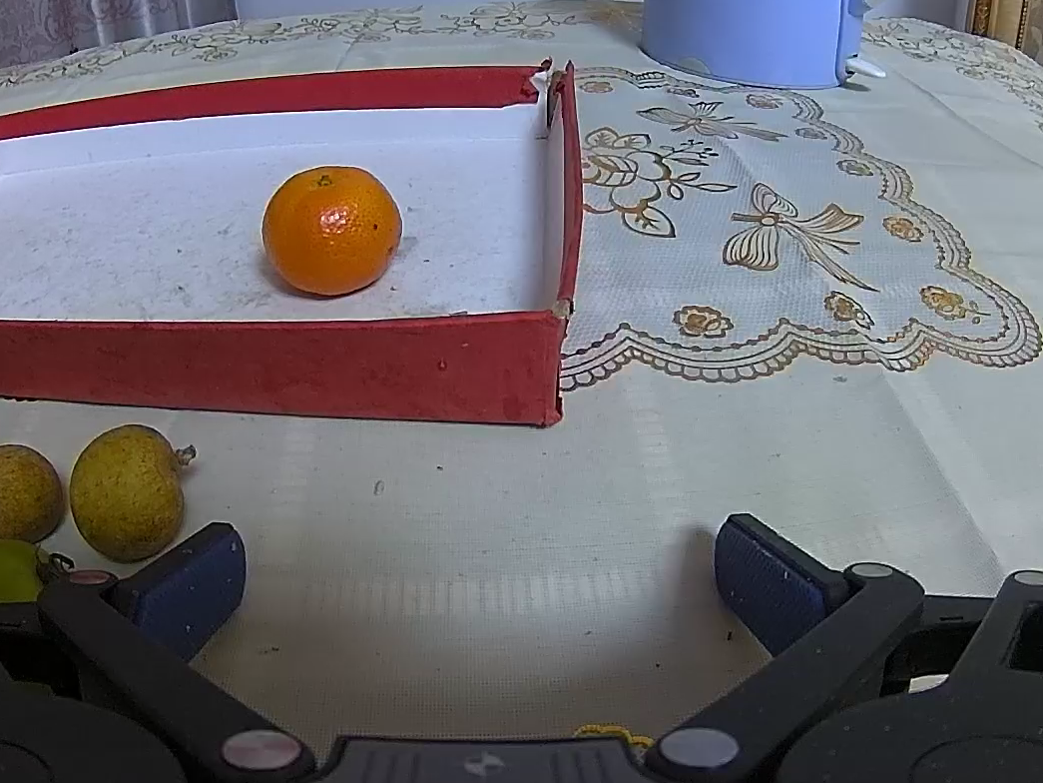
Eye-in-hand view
what is distance between the tangerine at (331,232) and the tray at (170,367)
Report lengths in millimeters.
Answer:
64 millimeters.
Hey, how wide's the tangerine? Report lengths in millimeters.
Answer:
43 millimeters.
which is nearer, the tray or the tangerine
Answer:
The tray.
